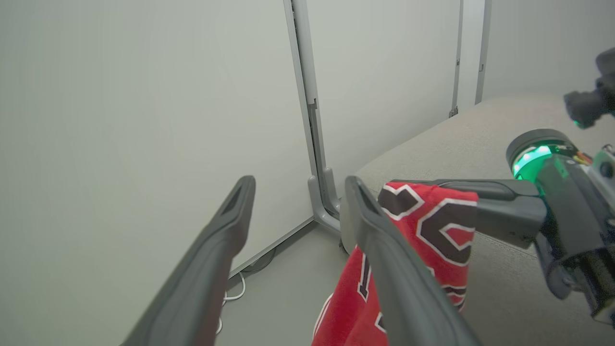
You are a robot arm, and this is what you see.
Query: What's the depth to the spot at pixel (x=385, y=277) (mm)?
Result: 69 mm.
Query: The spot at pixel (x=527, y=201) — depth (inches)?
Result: 4.8 in.
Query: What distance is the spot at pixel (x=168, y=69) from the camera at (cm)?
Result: 49.8 cm.
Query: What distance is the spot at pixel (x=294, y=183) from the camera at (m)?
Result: 0.796 m.
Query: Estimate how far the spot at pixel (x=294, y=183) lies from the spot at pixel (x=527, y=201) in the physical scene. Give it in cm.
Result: 69.5 cm.
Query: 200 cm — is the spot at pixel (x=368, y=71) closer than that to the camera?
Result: Yes.
